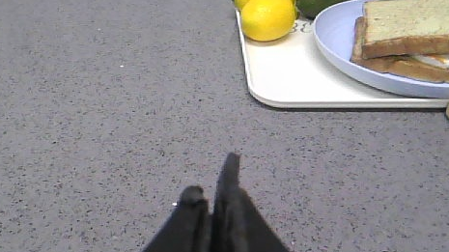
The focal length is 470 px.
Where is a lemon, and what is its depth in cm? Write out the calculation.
Position in the image: (269, 14)
Endpoints: (241, 16), (295, 16)
Apparent size = 295 − 241 = 54 px
Actual size ≈ 6.7 cm
Depth = focal length × actual size / apparent size = 470 × 6.7 / 54 = 58.3 cm
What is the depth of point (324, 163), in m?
0.41
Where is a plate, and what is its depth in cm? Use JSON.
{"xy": [333, 24], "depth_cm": 60.7}
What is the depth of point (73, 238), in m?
0.34
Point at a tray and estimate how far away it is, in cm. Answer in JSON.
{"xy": [289, 72], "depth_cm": 53.1}
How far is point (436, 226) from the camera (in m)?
0.35
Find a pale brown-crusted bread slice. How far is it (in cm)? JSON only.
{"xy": [443, 23], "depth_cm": 50.0}
